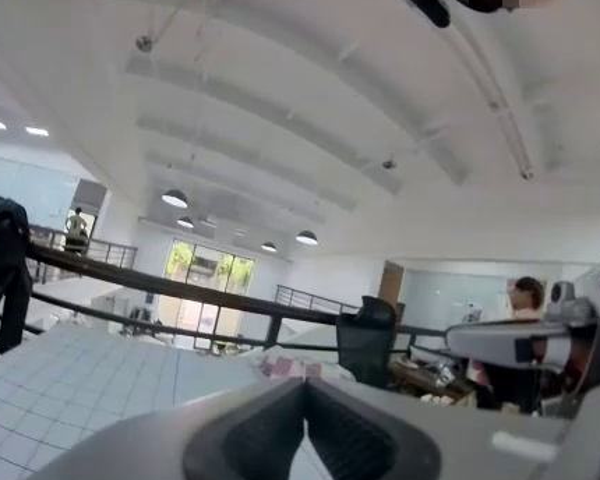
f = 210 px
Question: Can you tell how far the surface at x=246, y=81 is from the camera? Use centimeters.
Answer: about 266.1 centimeters

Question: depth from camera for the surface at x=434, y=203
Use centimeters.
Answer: about 353.7 centimeters

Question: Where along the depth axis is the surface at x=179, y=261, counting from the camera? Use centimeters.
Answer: about 594.6 centimeters

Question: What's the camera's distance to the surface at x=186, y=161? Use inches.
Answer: about 178.9 inches

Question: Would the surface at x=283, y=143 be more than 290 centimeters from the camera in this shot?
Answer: yes

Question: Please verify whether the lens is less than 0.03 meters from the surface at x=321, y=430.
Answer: no

